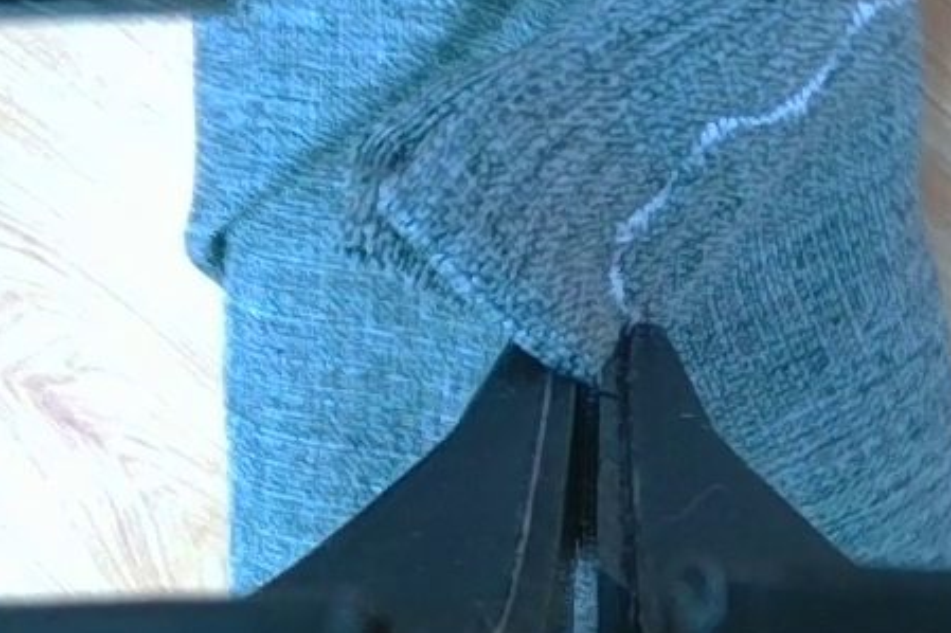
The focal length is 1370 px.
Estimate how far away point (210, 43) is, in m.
0.171
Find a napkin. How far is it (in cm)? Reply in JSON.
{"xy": [583, 79], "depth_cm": 12.9}
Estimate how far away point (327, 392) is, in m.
0.181
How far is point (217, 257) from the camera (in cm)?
18.4
